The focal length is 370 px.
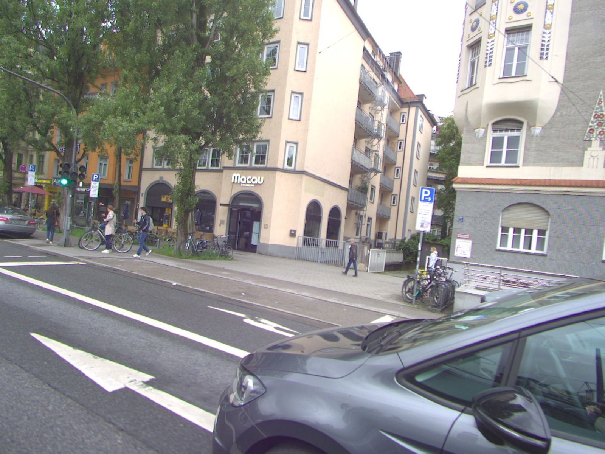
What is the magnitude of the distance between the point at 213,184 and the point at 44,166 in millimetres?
23908

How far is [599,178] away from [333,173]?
14.7m

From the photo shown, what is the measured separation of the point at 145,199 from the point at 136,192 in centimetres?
141

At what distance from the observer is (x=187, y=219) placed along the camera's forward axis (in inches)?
664

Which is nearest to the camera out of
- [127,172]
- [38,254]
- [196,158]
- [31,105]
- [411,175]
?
[38,254]

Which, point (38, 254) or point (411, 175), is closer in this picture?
point (38, 254)

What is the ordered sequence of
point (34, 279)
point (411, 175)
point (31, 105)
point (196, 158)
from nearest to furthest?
point (34, 279)
point (196, 158)
point (31, 105)
point (411, 175)

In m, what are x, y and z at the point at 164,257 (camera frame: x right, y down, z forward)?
(-5.55, 1.17, 14.79)

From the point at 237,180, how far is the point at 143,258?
1167 cm

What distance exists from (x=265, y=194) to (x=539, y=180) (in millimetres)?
14157

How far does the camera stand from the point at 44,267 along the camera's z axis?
30.6 feet

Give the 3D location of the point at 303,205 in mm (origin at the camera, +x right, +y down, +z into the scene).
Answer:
(57, -1276, 23233)

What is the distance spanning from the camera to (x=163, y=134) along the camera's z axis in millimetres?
13512

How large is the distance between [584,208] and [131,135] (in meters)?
18.4

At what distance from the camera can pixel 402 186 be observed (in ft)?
138

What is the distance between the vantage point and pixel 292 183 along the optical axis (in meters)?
23.1

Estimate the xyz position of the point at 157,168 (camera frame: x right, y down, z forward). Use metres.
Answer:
(-11.64, -4.53, 29.69)

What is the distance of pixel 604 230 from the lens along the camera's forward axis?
15.8 meters

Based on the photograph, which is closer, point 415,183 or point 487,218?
point 487,218

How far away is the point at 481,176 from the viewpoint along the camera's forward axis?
1809 centimetres

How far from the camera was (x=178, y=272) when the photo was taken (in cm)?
1110

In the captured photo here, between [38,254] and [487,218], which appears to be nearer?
[38,254]

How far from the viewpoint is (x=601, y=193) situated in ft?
52.1
